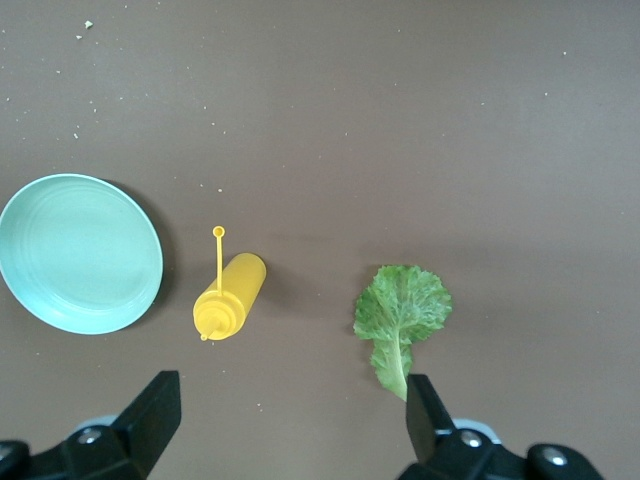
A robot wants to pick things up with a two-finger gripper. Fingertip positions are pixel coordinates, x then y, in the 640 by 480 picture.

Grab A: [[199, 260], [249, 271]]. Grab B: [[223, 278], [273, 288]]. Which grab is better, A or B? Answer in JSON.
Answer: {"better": "A", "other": "finger_hits_object"}

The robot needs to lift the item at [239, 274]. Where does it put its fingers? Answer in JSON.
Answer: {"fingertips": [[205, 257], [235, 341]]}

